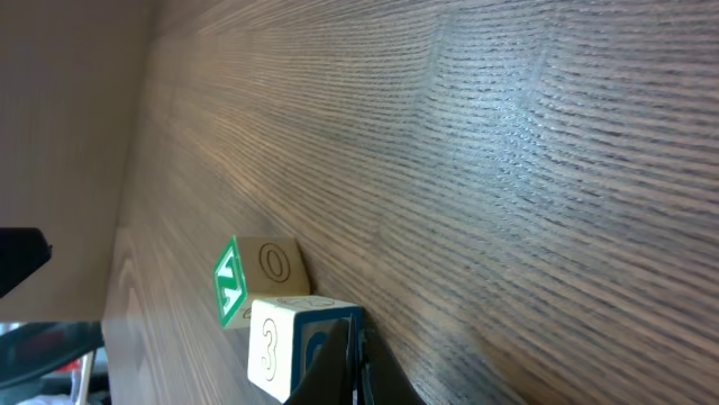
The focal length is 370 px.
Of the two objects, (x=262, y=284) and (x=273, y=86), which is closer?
(x=262, y=284)

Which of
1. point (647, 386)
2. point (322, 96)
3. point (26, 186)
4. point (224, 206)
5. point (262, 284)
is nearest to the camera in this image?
point (647, 386)

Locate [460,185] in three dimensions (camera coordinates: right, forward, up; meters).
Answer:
(0.030, 0.105, 0.005)

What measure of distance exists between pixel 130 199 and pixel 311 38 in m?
0.462

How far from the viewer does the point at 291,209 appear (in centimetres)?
17.6

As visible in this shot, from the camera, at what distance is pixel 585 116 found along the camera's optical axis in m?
0.082

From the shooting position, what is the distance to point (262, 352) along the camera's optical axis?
12.3 centimetres

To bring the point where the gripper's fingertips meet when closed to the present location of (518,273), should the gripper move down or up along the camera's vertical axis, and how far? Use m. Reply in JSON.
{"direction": "up", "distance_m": 0.017}

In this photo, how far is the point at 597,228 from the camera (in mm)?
78

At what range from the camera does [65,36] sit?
1.605ft

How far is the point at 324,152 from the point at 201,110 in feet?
0.626

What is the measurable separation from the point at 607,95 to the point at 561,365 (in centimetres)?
6.0

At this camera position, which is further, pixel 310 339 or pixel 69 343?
pixel 69 343

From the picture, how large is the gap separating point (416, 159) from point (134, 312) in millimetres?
453

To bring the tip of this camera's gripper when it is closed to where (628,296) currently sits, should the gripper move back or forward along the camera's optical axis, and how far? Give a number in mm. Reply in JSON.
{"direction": "back", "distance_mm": 23}

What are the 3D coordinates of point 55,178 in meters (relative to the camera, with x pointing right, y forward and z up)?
(-0.434, 0.521, 0.034)

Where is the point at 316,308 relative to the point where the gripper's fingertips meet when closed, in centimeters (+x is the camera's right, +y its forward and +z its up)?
(-1.3, 2.5, 0.0)

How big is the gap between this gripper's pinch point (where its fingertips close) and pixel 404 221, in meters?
0.041

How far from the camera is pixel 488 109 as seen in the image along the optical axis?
101mm

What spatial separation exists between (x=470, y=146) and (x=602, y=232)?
40 millimetres

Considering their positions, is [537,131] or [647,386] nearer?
[647,386]

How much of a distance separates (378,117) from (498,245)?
0.065 metres

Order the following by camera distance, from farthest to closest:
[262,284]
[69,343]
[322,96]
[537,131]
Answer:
[69,343] → [322,96] → [262,284] → [537,131]

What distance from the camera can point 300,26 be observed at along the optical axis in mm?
187

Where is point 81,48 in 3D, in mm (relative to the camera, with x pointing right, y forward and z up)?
(-382, 502, 212)

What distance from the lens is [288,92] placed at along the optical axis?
0.191 m

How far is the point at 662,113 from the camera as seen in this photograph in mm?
71
